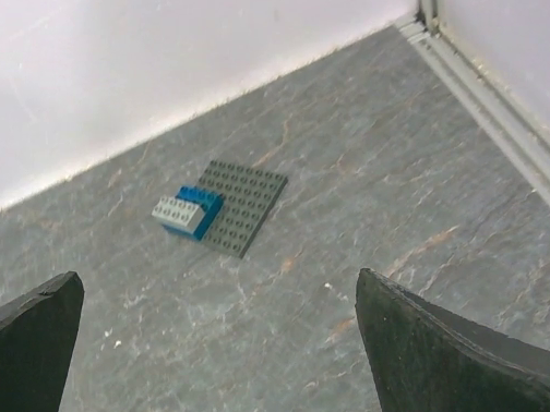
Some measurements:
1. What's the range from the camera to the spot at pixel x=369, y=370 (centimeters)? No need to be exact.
Estimated at 46 centimeters.
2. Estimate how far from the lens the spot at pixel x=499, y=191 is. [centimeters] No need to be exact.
53 centimeters from the camera.
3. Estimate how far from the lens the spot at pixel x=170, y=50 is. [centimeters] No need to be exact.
The depth is 71 centimeters.
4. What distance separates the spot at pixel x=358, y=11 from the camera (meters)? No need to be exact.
Somewhere near 0.75 meters.
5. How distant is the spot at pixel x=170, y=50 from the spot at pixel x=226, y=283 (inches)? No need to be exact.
Estimated: 15 inches.
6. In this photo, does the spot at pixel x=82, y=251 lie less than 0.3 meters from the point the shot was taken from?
No.
